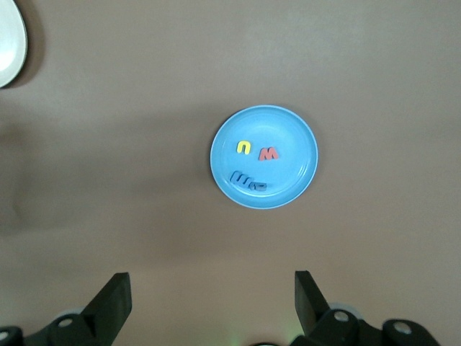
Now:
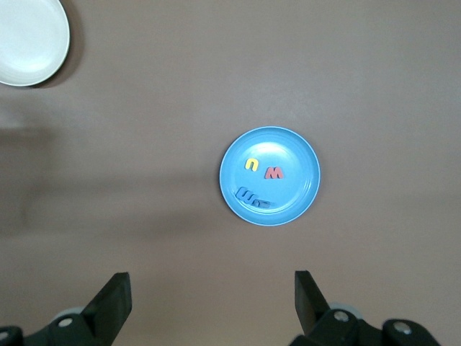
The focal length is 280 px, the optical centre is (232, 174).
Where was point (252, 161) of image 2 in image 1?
[244, 143]
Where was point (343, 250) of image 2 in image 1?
[347, 224]
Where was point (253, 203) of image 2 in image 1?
[249, 187]
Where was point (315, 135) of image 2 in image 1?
[310, 109]
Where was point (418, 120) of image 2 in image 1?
[431, 78]
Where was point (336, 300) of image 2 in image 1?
[341, 272]
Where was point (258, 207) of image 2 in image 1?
[254, 190]
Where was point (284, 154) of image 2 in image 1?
[277, 133]
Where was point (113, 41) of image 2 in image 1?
[74, 26]
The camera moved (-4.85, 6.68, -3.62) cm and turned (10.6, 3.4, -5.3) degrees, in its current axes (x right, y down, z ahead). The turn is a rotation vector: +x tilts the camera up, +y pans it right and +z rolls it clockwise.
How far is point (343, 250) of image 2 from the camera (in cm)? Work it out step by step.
Match in image 1: (347, 224)
Lens distortion: small
With the camera's turn undone = (347, 224) rotated by (-10.6, -3.4, 5.3) degrees = (326, 288)
Disparity in y = 288 - 250 = 38 px
Pixels from centre = 288 - 174 = 114 px
Depth = (focal length * move down - pixels from centre * move ahead) / disparity = (280 * 6.68 - 114 * (-3.62)) / 38 = (1870.4 - (-412.68)) / 38 = 2283.08 / 38 = 60.1 cm
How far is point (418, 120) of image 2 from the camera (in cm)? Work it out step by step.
Match in image 1: (431, 78)
Lens distortion: small
With the camera's turn undone = (431, 78) rotated by (-10.6, -3.4, 5.3) degrees = (405, 152)
Disparity in y = 152 - 120 = 32 px
Pixels from centre = 152 - 174 = -22 px
Depth = (focal length * move down - pixels from centre * move ahead) / disparity = (280 * 6.68 - (-22) * (-3.62)) / 32 = (1870.4 - 79.64) / 32 = 1790.76 / 32 = 56.0 cm
